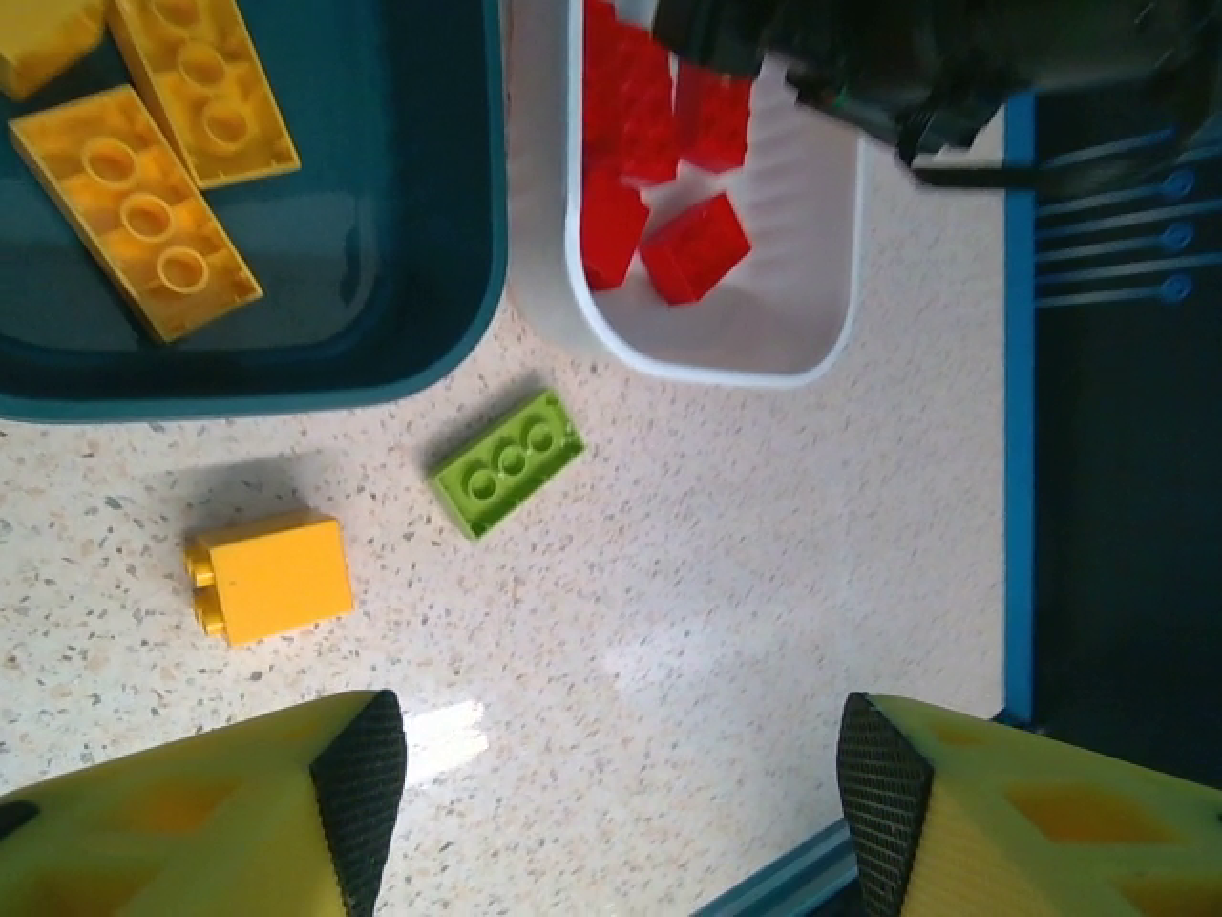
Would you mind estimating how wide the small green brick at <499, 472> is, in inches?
1.3

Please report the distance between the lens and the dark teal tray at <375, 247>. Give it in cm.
26.9

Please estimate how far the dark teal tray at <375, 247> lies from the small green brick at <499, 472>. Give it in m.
0.096

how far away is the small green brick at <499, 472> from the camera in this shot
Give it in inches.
11.6

